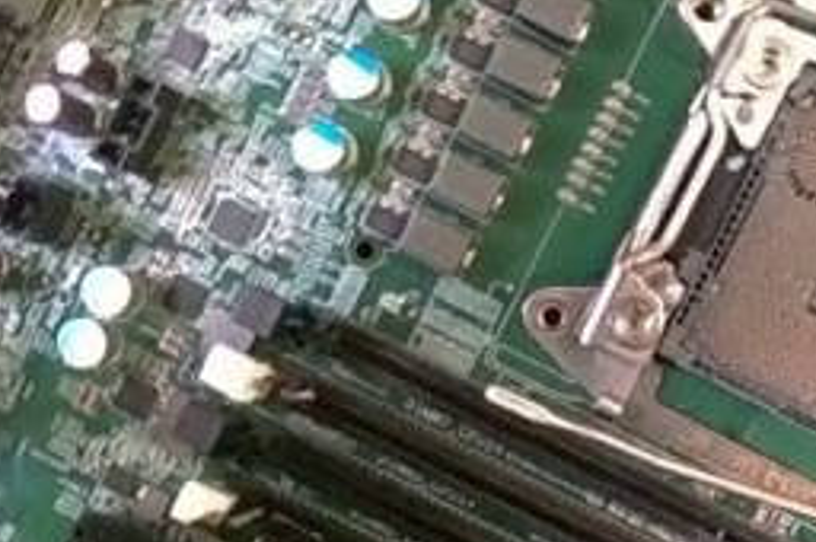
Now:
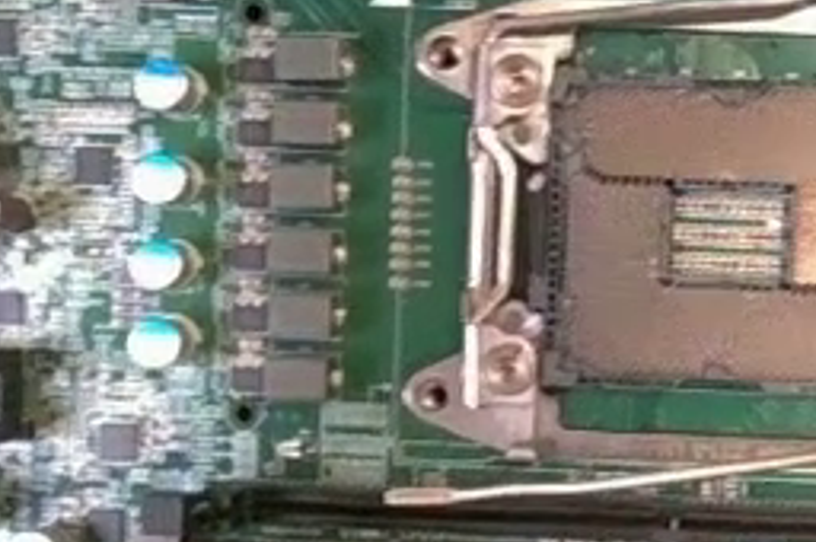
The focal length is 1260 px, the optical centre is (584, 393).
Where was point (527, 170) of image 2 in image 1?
[734, 148]
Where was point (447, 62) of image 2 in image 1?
[706, 14]
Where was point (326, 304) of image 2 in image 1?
[496, 186]
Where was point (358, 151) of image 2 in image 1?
[584, 57]
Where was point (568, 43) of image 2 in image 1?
out of view
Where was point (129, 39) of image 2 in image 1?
out of view
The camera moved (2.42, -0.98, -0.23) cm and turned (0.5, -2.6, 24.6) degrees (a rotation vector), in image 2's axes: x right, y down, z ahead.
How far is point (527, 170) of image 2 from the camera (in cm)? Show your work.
Match in image 1: (734, 148)
Lens distortion: small
With the camera's turn undone = (734, 148) rotated by (-0.5, 2.6, -24.6) degrees = (676, 106)
Parallax in x = 676 - 527 = 149 px
Pixels from centre = 676 - 584 = 92 px
Depth = (focal length * move right - pixels from centre * move ahead) / parallax = (1260 * 2.42 - 92 * (-0.23)) / 149 = (3049.2 - (-21.16)) / 149 = 3070.36 / 149 = 20.6 cm
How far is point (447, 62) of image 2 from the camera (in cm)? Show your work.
Match in image 1: (706, 14)
Lens distortion: small
With the camera's turn undone = (706, 14) rotated by (-0.5, 2.6, -24.6) degrees = (595, -4)
Parallax in x = 595 - 447 = 148 px
Pixels from centre = 595 - 584 = 11 px
Depth = (focal length * move right - pixels from centre * move ahead) / parallax = (1260 * 2.42 - 11 * (-0.23)) / 148 = (3049.2 - (-2.53)) / 148 = 3051.73 / 148 = 20.6 cm
